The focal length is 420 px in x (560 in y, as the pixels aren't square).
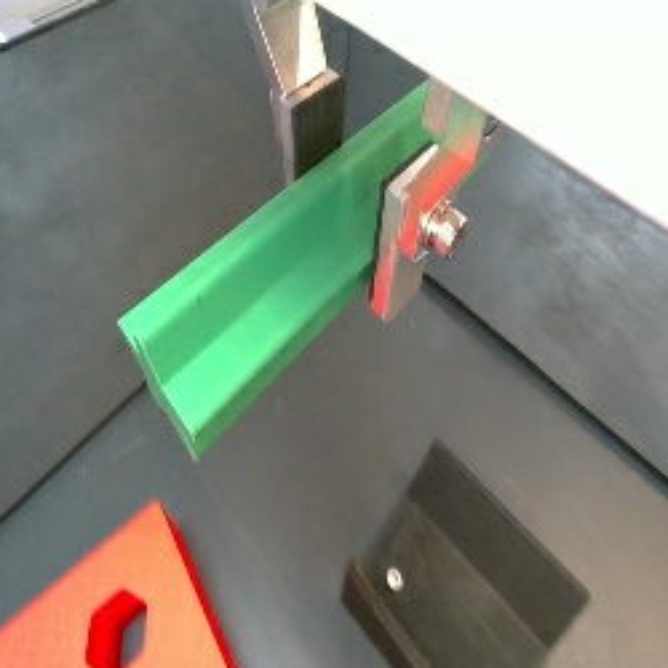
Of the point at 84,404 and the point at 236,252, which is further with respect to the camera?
the point at 84,404

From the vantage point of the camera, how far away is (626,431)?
1.131ft

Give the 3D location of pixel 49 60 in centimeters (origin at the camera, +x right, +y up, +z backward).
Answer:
(-21.3, 15.4, -30.5)

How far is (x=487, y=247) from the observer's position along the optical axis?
15.42 inches

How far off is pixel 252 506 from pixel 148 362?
23.5 centimetres

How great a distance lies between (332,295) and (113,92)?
304mm

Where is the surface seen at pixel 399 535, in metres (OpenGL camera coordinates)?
(0.048, -0.111, -0.307)

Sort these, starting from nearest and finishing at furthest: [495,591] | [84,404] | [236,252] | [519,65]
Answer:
[519,65] → [236,252] → [495,591] → [84,404]

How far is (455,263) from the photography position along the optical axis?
1.329ft

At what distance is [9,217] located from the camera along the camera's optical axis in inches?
11.61

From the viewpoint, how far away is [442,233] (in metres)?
0.116

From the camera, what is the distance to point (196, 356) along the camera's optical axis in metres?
0.113

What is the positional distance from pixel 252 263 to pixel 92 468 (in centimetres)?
28.6

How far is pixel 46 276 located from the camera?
0.310 metres

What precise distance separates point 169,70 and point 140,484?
10.24 inches

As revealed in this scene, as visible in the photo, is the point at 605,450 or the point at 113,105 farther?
the point at 605,450

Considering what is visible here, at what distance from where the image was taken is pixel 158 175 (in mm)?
351

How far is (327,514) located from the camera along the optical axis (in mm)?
319

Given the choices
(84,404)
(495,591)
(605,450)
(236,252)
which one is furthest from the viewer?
(605,450)

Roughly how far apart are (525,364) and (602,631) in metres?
0.164

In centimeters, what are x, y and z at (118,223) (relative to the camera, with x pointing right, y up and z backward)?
(-17.6, 6.8, -33.6)

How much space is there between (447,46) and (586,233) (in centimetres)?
34.2

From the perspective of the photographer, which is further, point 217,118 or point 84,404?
point 217,118
